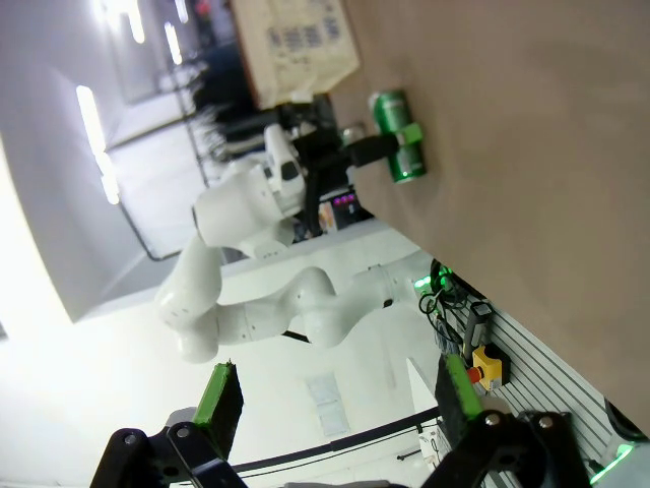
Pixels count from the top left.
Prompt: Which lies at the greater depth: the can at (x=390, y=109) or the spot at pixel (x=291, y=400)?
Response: spot at pixel (x=291, y=400)

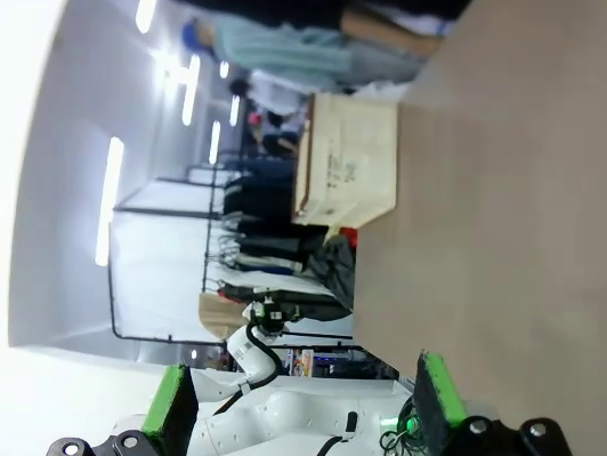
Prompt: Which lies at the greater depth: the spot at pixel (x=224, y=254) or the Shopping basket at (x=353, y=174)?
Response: spot at pixel (x=224, y=254)

